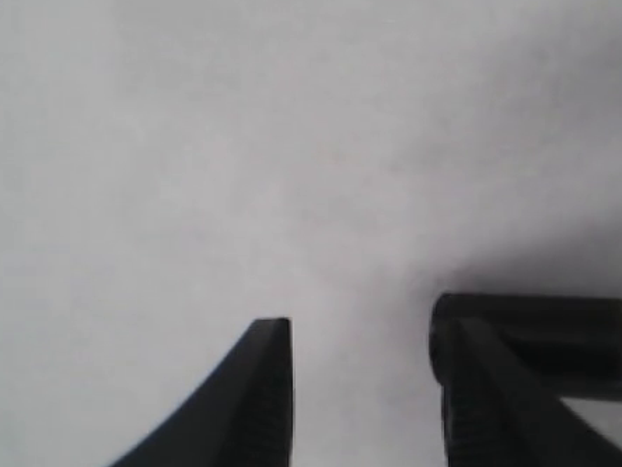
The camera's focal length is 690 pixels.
From where the picture was taken, the short black sleeve at (547,342) is about 4.8 inches away.
The camera depth at point (363,24) is 5.3 inches.
Along the camera's viewing axis, point (486,425) is 3.5 inches out.
The distance separating point (112,20) and the short black sleeve at (547,342) is roughly 4.6 inches.
